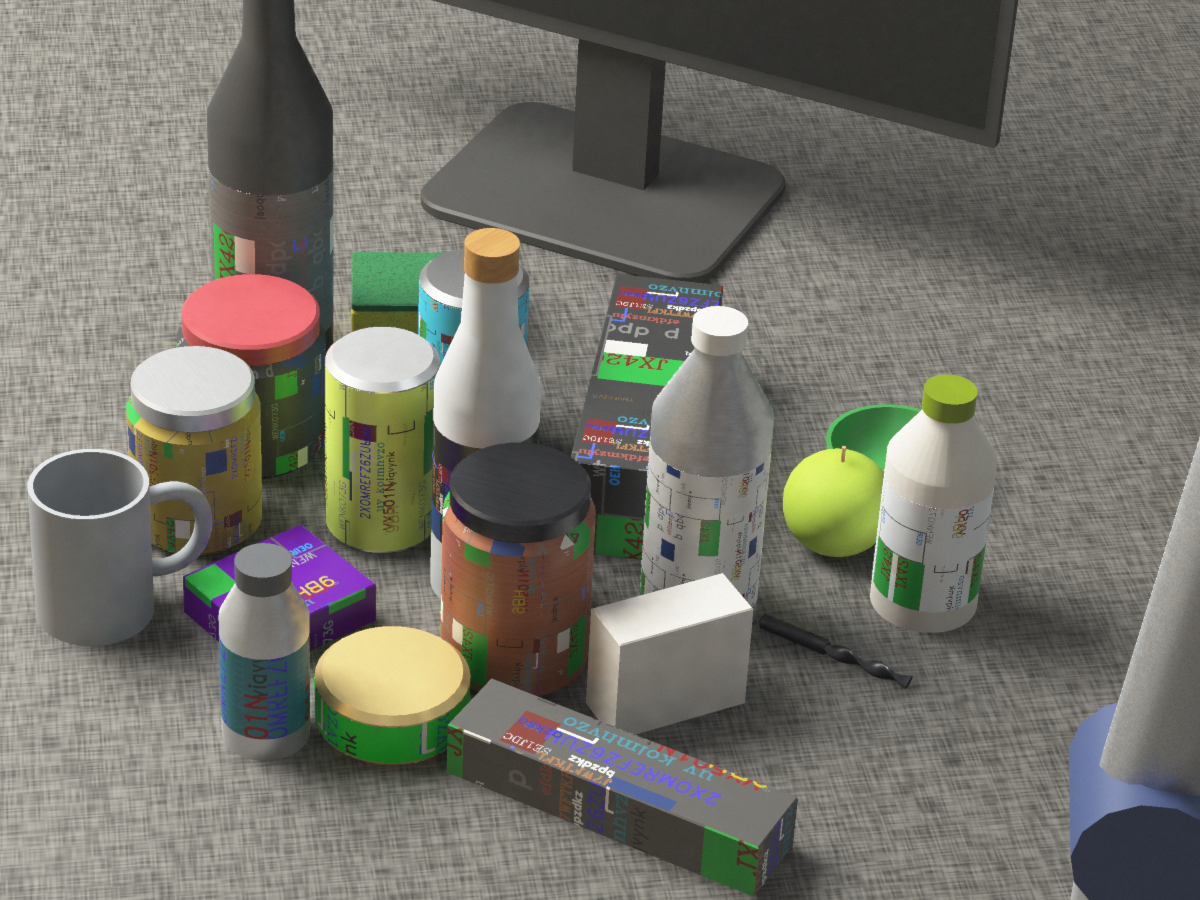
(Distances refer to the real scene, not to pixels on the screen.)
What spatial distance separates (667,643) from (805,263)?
0.508 meters

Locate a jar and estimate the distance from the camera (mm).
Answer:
(198, 442), 1849 mm

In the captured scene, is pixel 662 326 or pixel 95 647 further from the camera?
pixel 662 326

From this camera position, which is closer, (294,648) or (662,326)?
(294,648)

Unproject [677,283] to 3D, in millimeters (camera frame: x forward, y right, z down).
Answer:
(2046, 49, -105)

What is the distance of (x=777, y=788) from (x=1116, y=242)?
64.0 centimetres

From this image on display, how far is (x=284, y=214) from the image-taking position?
1957 mm

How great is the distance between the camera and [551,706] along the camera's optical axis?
5.738ft

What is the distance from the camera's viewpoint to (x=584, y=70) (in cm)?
221.8

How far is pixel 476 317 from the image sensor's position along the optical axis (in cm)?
177.3

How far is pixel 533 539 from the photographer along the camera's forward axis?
1.740 m

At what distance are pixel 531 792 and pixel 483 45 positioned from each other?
0.857 m

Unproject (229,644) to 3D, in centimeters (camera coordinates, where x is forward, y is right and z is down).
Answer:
(171.7, -19.6, 10.3)

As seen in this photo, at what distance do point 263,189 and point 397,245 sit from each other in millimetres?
257

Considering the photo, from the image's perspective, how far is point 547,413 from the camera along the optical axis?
6.686 feet

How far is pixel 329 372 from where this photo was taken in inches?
72.99

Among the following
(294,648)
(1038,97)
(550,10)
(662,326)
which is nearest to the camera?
(294,648)

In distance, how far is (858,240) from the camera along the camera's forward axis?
2226 mm
